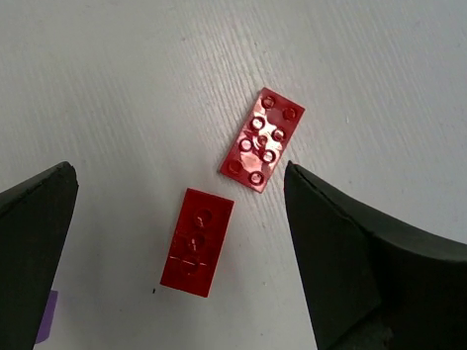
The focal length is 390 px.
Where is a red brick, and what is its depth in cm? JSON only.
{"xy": [197, 241], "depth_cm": 24.8}
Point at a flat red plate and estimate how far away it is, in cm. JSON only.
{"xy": [262, 139], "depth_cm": 25.3}
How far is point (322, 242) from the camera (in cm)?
10.7
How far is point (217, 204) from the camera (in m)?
0.249
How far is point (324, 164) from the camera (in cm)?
27.1
